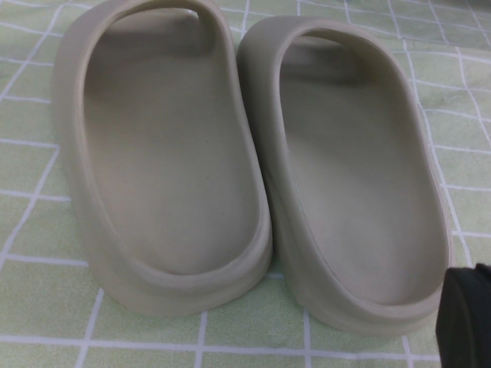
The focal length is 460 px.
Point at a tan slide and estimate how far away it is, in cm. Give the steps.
Pixel: (162, 173)
Edge pixels: (66, 174), (251, 135)
Size in pixels = sqrt((251 - 66)**2 + (174 - 135)**2) = 189 px
Actual size ~ 9.4 cm
Depth = focal length * actual size / size in pixels = 460 * 9.4 / 189 = 22.9 cm
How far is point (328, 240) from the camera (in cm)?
23.0
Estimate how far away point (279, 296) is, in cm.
22.6
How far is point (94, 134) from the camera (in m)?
0.25
